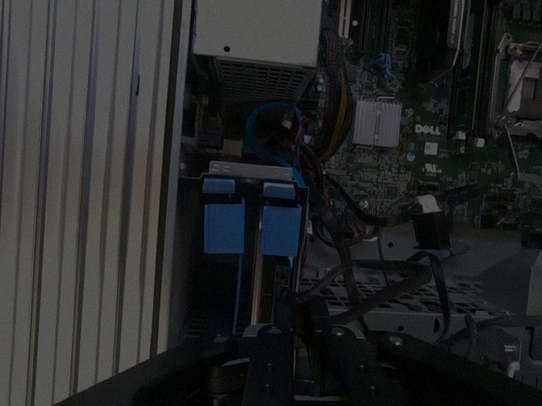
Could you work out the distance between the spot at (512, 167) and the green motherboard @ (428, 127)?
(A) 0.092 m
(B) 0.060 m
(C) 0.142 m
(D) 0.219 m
(A)
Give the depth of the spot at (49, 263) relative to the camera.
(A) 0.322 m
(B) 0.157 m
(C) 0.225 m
(A)
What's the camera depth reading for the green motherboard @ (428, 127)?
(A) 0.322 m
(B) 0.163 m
(A)
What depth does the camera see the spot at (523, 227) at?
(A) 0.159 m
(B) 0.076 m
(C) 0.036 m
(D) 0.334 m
(D)
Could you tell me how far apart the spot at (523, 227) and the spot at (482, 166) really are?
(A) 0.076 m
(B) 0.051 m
(A)
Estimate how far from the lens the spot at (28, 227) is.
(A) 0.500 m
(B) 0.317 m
(B)
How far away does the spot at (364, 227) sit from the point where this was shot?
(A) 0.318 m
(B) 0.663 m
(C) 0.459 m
(A)
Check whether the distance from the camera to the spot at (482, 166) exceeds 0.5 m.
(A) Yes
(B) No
(B)
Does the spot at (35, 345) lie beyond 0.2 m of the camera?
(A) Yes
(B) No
(A)
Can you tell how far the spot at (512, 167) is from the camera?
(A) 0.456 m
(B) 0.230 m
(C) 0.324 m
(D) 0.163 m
(C)
